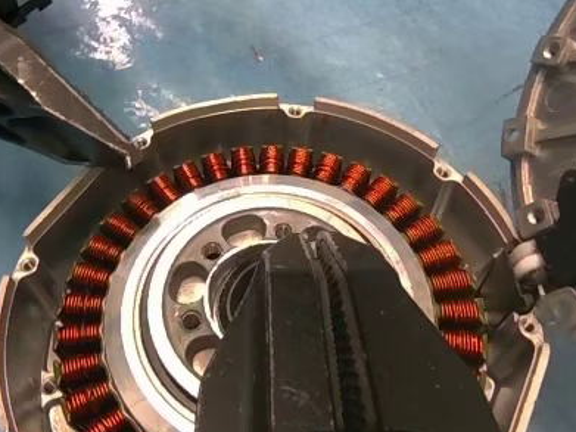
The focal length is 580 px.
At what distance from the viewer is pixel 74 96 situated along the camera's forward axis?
0.372 feet

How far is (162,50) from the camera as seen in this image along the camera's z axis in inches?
8.11

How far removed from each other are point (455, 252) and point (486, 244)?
14 millimetres

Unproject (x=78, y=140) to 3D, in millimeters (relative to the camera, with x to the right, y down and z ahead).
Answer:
(-43, -15, 115)

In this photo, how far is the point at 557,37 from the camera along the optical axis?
120mm

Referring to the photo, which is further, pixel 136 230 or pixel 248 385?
pixel 136 230

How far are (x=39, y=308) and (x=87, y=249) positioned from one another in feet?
0.05

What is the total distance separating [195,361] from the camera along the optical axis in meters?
0.11

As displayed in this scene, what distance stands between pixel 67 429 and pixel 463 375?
0.220 feet

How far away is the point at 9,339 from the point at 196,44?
139 millimetres

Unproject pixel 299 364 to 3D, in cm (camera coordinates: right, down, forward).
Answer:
(0.1, 1.6, 6.5)

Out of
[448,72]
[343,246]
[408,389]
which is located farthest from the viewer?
[448,72]

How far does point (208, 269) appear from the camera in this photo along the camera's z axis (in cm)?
10.9

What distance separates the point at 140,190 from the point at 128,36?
0.11 meters

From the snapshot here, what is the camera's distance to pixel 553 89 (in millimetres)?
121

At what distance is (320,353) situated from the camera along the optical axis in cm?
6.7

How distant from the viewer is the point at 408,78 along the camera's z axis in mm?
205

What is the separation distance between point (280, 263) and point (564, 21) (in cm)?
8.3

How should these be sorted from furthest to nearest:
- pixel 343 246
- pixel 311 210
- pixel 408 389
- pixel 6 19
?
pixel 6 19 → pixel 311 210 → pixel 343 246 → pixel 408 389

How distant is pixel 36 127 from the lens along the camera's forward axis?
0.12m

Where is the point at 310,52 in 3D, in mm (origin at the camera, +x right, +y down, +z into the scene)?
(8, -60, 211)

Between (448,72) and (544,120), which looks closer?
(544,120)

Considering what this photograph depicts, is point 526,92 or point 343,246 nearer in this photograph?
point 343,246
